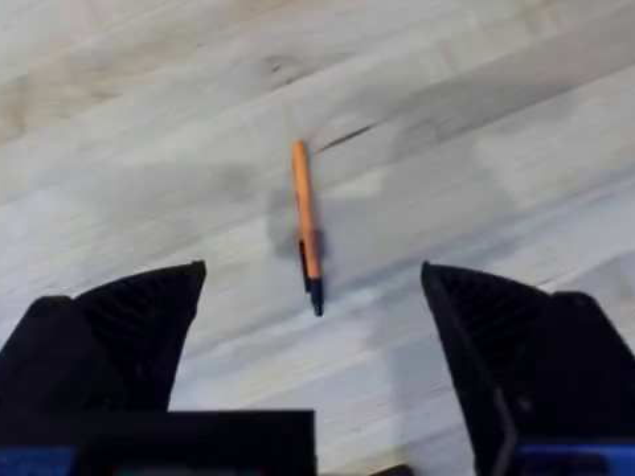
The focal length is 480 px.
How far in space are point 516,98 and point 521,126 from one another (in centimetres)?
2.3

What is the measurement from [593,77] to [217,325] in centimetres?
36.8

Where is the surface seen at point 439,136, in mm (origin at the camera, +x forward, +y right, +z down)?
(393, 99, -82)

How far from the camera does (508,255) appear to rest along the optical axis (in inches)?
15.86

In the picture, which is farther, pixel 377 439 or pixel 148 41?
pixel 377 439

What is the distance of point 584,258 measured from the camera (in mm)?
405

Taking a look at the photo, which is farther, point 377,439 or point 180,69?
point 377,439

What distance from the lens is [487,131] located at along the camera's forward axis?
39.3cm

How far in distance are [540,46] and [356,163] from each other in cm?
17.2

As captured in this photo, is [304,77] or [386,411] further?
[386,411]

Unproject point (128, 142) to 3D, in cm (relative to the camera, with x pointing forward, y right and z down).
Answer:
(39.6, -15.6, -7.9)

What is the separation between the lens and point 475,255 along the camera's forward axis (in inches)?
15.86

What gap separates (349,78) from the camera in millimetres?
389

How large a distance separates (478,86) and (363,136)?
0.100 metres

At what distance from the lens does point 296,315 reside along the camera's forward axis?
411mm

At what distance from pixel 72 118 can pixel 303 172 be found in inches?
7.75

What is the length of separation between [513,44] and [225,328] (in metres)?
0.331

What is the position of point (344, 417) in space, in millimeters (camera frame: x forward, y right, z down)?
(422, 23, 155)

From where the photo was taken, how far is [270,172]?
0.397 metres

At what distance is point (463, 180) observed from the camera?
0.397m

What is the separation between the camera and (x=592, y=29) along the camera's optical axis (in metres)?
0.385
